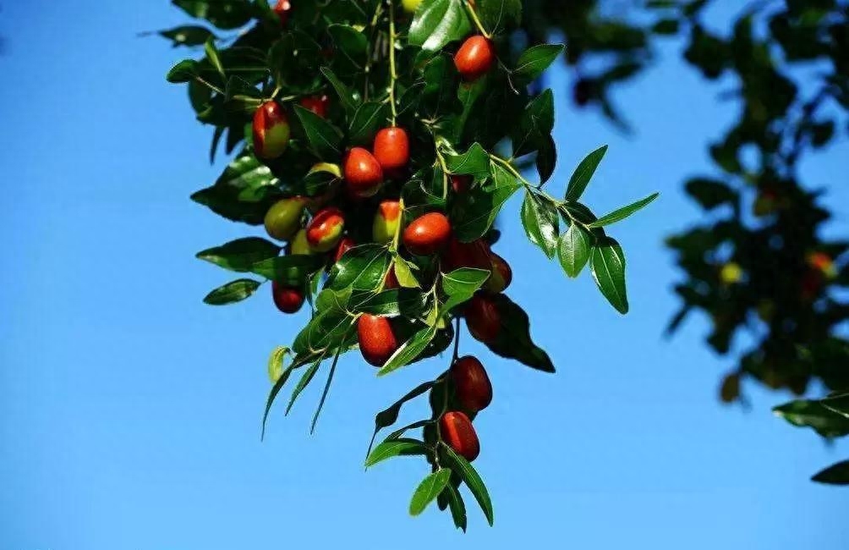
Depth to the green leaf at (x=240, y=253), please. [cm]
About 86.7 cm.
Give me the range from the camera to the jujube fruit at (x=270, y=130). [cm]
About 82.7 cm.
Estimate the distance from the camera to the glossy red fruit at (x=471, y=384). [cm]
About 76.4 cm.
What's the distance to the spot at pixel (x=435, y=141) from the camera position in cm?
About 79.1 cm.
